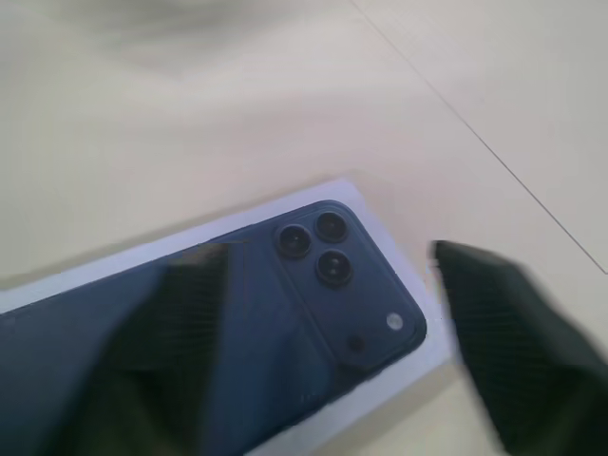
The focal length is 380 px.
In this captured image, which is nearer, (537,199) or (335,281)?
(335,281)

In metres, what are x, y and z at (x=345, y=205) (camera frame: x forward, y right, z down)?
(0.196, 0.024, -0.011)

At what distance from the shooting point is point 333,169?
21.7 centimetres

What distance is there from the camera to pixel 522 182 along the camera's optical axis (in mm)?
238

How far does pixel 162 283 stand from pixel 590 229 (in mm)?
252

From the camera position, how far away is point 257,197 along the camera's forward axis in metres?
0.196

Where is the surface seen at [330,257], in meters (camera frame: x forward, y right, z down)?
(0.174, 0.014, 0.014)

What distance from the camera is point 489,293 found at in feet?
0.246

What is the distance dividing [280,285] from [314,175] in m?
0.076

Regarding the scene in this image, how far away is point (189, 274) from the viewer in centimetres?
7.5

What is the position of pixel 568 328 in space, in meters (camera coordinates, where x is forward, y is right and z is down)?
(0.064, 0.047, 0.017)

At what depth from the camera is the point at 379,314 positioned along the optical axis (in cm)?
16.3

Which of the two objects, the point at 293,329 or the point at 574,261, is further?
the point at 574,261

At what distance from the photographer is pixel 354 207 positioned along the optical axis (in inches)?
7.91

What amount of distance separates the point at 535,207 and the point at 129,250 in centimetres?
23.0

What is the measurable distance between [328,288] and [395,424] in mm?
59

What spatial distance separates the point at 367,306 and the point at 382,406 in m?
0.040

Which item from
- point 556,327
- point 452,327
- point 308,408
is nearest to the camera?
point 556,327

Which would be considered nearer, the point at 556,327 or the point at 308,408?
the point at 556,327

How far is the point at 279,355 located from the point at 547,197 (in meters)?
0.199

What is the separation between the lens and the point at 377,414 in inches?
5.59

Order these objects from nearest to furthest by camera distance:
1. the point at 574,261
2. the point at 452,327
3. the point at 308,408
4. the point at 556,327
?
the point at 556,327 < the point at 452,327 < the point at 308,408 < the point at 574,261

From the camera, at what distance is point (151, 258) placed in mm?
167
